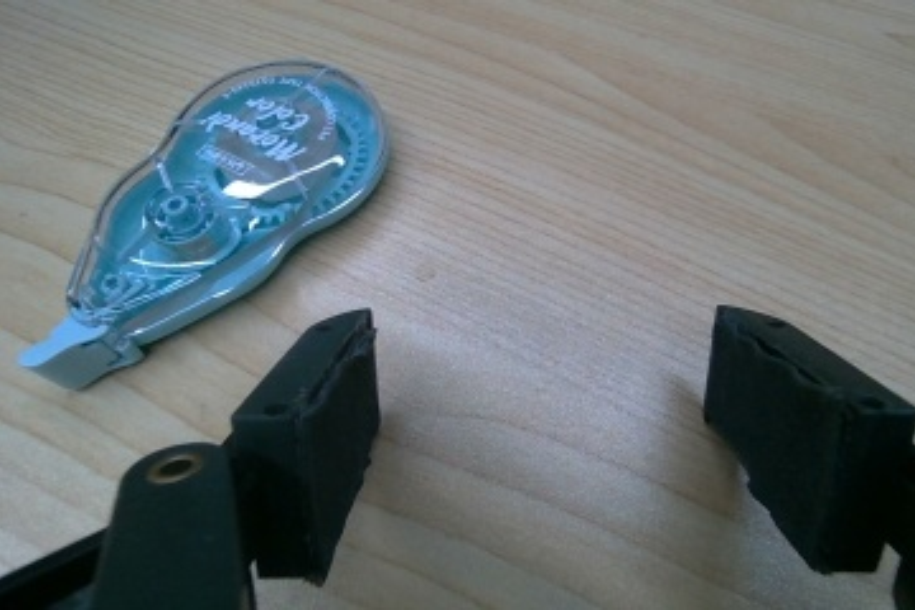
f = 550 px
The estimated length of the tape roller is 8.6 centimetres.
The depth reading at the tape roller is 12.4 centimetres.
